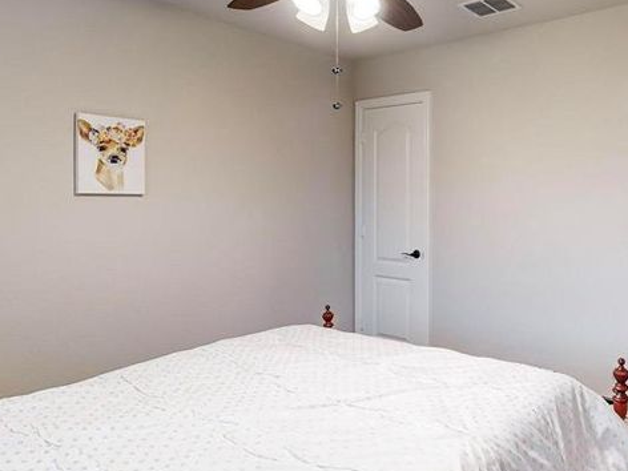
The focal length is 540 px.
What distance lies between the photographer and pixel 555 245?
3.11 m

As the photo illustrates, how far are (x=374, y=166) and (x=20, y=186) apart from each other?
2.30 meters

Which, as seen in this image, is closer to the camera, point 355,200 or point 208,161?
point 208,161

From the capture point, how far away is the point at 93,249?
9.68 ft

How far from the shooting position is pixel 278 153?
12.2 feet

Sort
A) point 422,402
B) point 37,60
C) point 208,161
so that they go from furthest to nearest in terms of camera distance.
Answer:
point 208,161
point 37,60
point 422,402

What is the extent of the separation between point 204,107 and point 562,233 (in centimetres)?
230

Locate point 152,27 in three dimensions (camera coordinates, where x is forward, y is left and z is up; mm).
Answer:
(3063, 879, 1169)

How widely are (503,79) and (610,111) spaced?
71cm

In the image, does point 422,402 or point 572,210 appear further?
point 572,210

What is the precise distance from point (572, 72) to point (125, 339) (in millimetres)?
2938

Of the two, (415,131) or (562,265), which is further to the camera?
(415,131)

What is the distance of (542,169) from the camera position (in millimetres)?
3129

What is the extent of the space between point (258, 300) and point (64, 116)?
5.15 feet

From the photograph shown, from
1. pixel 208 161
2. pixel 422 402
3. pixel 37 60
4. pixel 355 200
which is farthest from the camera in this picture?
pixel 355 200

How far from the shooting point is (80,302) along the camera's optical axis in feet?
9.57

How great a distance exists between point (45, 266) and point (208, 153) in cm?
106

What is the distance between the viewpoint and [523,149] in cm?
321

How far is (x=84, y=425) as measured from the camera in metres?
1.60

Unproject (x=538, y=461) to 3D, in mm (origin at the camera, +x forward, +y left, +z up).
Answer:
(1429, -613, -609)

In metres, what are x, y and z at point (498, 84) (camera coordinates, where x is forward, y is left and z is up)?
(3.29, -1.20, 0.98)

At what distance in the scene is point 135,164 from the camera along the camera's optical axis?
120 inches

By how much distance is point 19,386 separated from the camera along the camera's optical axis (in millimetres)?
2758
